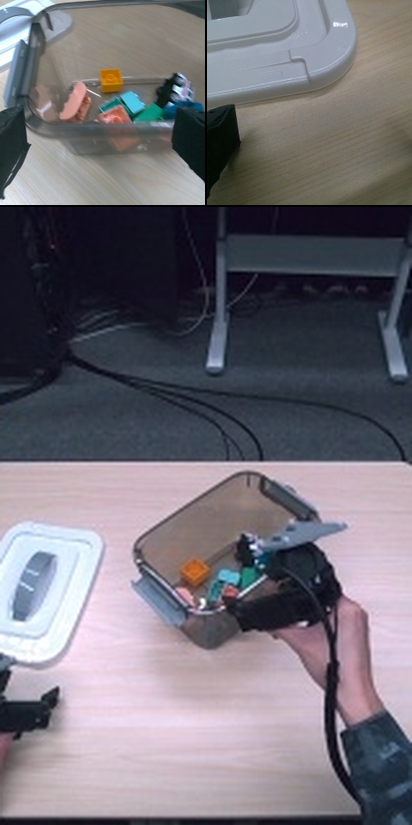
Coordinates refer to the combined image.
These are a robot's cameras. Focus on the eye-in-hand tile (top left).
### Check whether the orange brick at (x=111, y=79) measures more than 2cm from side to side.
Yes

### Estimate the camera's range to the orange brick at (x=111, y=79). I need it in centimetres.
29.1cm

